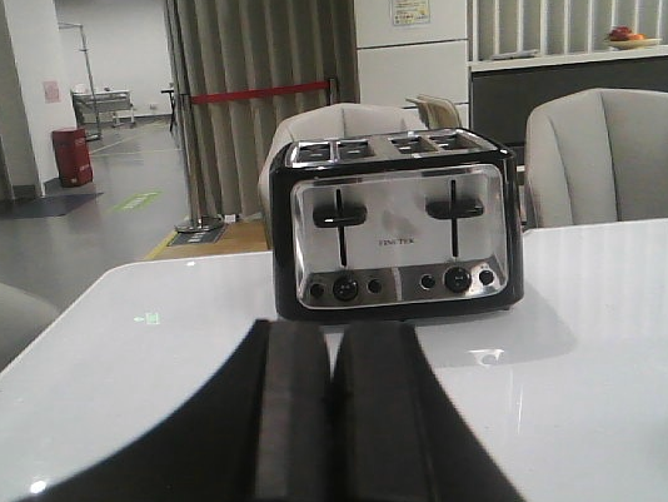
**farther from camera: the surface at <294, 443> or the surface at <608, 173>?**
the surface at <608, 173>

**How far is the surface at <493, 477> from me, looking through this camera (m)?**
approx. 0.078 metres

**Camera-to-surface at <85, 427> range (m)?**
approx. 0.521 metres

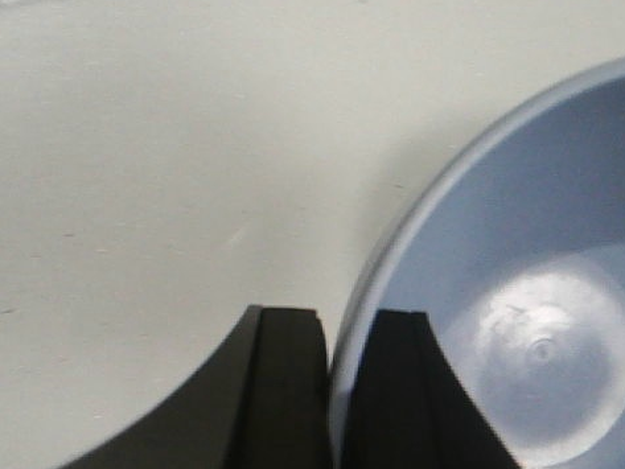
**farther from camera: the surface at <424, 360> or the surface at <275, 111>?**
the surface at <275, 111>

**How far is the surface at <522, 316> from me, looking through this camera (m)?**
approx. 0.165 metres

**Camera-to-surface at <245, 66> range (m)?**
approx. 0.299 metres

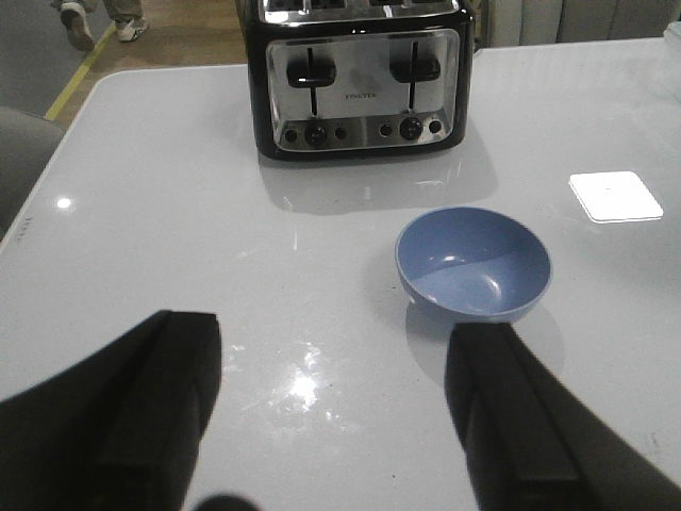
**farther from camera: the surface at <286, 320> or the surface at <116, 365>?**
the surface at <286, 320>

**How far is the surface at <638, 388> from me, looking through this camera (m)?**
approx. 0.421 metres

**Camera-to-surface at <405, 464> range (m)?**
approx. 0.384 metres

